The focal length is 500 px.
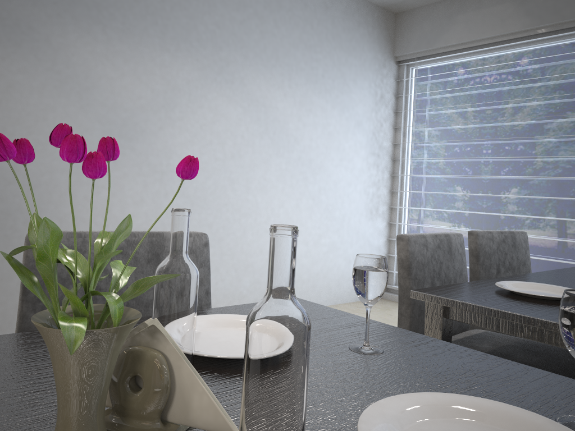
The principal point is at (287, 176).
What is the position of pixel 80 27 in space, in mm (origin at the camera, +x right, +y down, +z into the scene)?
(-1091, -784, 2616)

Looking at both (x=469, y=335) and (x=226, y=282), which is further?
(x=226, y=282)

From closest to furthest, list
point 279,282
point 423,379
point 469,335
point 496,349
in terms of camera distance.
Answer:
point 279,282 → point 423,379 → point 496,349 → point 469,335

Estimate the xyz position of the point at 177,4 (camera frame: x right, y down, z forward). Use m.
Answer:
(-0.66, -1.04, 2.99)

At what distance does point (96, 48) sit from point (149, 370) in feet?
8.38

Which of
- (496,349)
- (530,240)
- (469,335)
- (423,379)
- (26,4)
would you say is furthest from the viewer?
(530,240)

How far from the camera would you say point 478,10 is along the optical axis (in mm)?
3793

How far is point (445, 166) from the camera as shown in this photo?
4.11 meters

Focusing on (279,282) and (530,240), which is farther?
(530,240)

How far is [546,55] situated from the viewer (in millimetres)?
3556

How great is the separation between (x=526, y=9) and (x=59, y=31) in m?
3.06

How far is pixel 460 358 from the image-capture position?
72 centimetres

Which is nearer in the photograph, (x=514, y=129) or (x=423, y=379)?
(x=423, y=379)

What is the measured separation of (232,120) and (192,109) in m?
0.30

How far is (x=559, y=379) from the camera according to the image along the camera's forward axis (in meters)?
0.66

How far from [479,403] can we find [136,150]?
256cm

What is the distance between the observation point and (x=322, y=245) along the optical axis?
382 cm

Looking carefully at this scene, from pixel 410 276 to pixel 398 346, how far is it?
67cm

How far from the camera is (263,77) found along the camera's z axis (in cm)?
342

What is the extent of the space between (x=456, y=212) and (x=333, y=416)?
147 inches

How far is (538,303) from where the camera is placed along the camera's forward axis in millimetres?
1169

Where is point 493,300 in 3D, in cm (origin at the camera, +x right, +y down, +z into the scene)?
(49, 29, 118)

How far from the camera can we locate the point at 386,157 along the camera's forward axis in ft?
14.2
